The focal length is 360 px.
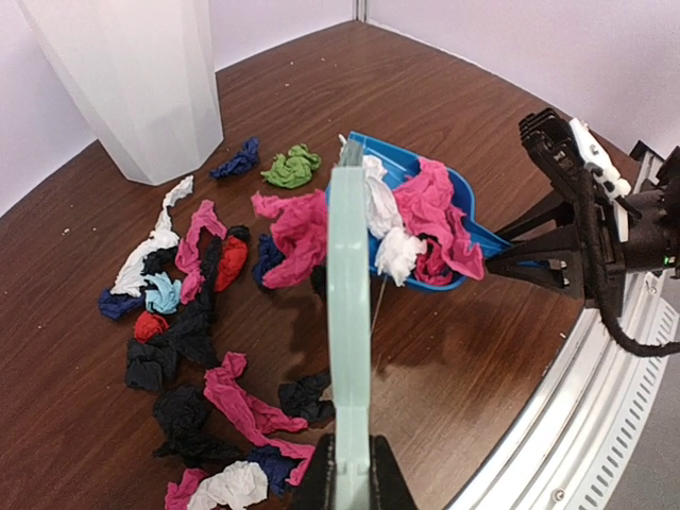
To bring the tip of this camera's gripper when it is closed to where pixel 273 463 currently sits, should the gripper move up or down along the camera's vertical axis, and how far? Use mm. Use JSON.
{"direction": "down", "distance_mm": 95}

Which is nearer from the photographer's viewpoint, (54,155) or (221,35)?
(54,155)

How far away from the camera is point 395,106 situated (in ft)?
1.658

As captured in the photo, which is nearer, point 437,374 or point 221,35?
point 437,374

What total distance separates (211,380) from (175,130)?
28.9cm

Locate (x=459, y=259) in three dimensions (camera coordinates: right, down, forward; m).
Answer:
(0.072, -0.004, 0.227)

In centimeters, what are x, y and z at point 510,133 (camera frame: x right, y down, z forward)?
(24.5, -20.1, 48.0)

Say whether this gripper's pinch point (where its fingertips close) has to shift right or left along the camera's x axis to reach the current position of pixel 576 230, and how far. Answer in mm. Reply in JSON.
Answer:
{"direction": "right", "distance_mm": 145}

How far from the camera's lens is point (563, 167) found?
0.165 meters

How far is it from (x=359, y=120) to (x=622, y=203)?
0.391m

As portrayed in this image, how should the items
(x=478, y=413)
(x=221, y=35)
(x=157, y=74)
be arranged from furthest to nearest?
(x=221, y=35) > (x=157, y=74) > (x=478, y=413)

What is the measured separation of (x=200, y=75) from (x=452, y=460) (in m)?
0.464

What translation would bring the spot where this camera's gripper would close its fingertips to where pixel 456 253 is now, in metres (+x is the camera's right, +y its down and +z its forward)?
(0.070, -0.061, 0.137)

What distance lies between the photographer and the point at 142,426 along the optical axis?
0.861 ft

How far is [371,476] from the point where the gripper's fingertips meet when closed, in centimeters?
1.9

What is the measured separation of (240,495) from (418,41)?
2.688ft

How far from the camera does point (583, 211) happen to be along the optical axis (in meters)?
0.129

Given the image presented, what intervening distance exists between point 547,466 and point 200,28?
21.73 inches

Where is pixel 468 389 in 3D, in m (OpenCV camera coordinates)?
(0.103, 0.107, 0.287)

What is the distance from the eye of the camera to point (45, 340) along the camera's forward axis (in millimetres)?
299

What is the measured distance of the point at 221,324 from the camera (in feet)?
1.045

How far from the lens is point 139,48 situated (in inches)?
10.21

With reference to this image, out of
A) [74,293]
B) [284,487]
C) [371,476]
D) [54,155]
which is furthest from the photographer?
[54,155]

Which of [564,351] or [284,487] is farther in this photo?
[564,351]

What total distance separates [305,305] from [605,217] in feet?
0.846

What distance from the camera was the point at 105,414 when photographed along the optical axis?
0.264m

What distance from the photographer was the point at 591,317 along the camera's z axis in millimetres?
319
